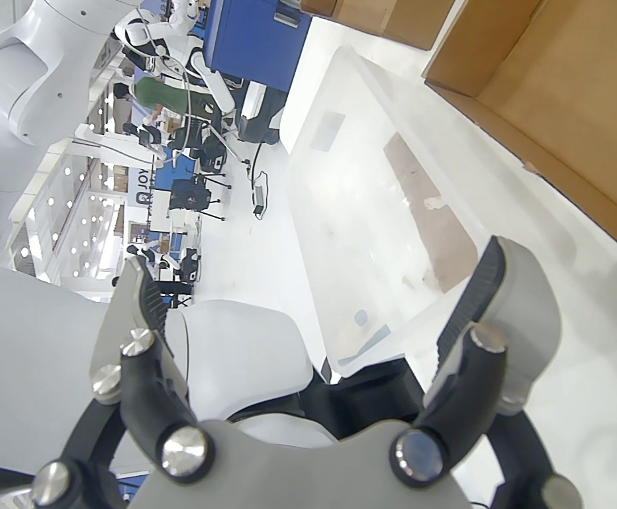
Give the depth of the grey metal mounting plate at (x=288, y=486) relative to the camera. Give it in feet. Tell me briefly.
It's about 0.2 feet away.
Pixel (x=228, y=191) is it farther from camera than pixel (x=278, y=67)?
yep
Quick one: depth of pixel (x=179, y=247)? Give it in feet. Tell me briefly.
Its depth is about 13.9 feet.
